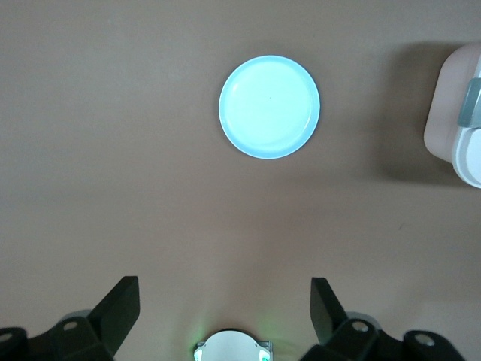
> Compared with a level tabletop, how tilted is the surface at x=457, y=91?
82°
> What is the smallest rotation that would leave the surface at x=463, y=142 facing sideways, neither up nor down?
46°
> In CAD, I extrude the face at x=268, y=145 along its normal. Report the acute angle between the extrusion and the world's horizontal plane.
82°
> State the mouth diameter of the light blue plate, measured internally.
17.2 cm
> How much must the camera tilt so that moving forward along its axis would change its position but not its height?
73°
